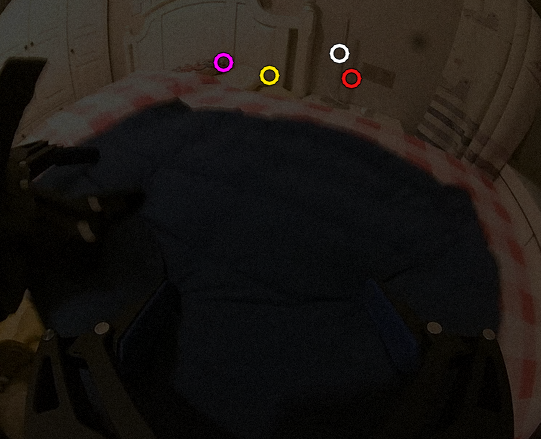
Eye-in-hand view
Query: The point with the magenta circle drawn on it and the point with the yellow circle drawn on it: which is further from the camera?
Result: The point with the yellow circle drawn on it.
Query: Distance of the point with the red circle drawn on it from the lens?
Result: 37.3 inches.
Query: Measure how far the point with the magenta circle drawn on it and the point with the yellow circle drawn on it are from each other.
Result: 10.9 inches.
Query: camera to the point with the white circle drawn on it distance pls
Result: 34.5 inches.
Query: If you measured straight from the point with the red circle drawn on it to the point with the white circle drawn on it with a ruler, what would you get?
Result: 6.0 inches.
